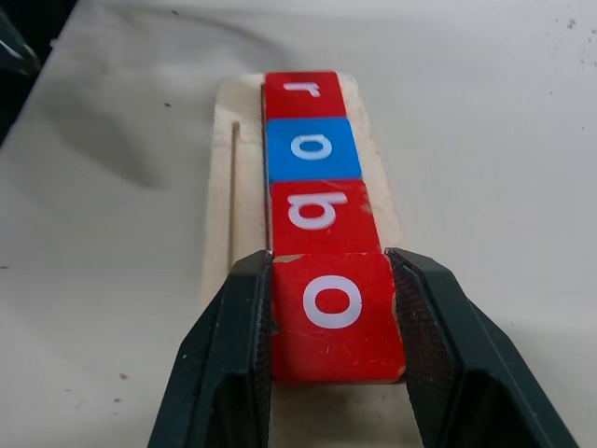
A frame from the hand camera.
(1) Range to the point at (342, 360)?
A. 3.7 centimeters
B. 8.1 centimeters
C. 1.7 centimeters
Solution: B.
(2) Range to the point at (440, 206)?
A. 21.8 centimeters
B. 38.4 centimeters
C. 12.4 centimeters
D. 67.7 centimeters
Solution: C.
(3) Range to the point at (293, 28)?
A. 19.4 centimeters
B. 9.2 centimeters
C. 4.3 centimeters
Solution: A.
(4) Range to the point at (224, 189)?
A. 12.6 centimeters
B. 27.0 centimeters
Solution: A.
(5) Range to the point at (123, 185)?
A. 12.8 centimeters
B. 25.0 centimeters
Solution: A.
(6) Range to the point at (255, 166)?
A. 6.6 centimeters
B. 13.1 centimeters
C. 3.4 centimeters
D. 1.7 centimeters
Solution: B.
